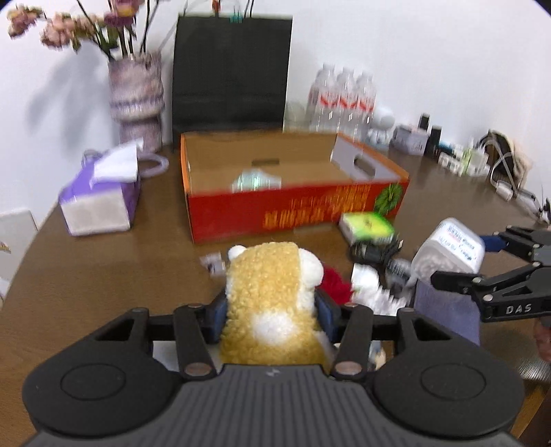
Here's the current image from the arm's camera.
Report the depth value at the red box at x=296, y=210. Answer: ~0.318 meters
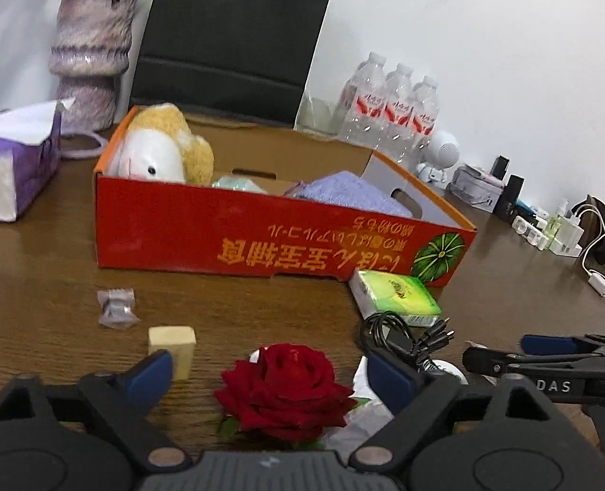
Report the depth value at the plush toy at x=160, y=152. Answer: ~0.259 meters
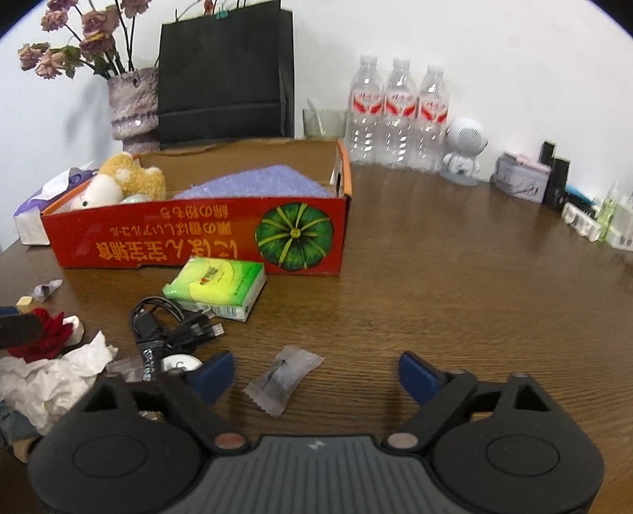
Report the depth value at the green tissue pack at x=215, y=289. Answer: ~0.196 meters
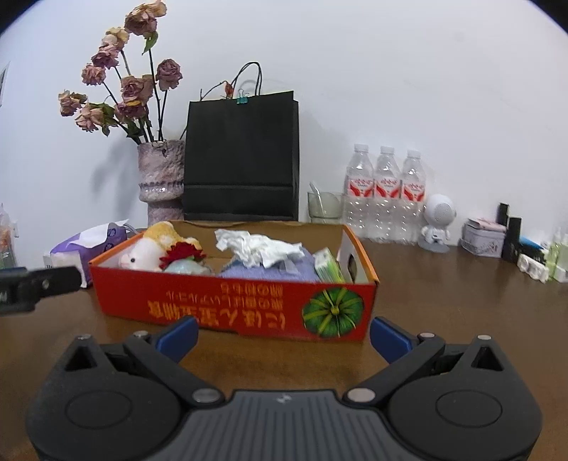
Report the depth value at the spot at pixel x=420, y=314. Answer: ~0.305 meters
